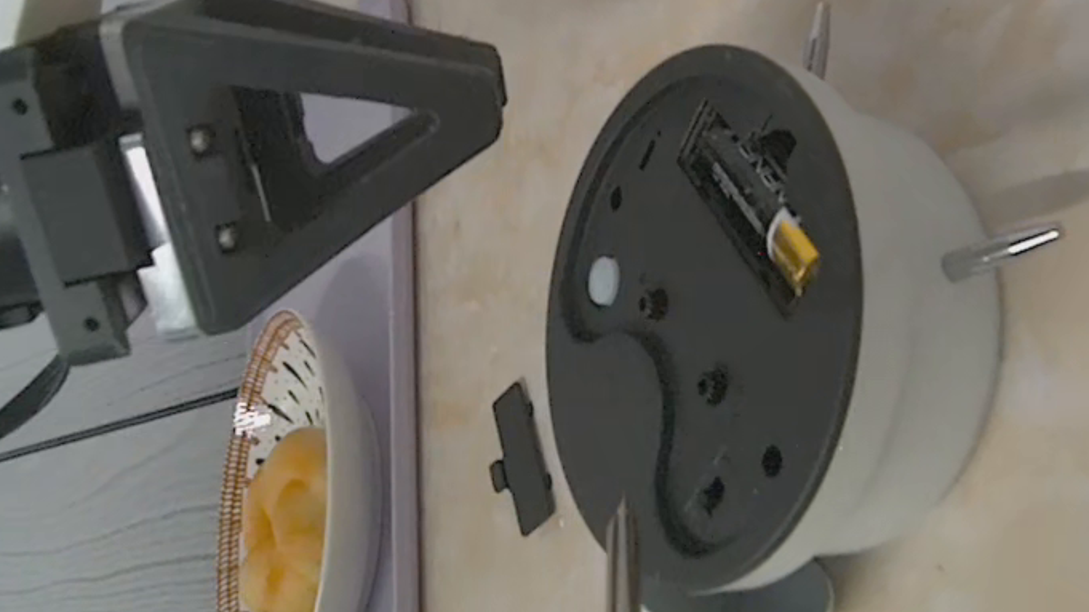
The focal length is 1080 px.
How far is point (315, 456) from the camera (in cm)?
51.0
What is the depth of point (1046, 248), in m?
0.224
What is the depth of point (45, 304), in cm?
22.0
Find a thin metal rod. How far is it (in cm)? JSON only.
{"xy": [1033, 240], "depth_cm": 22.5}
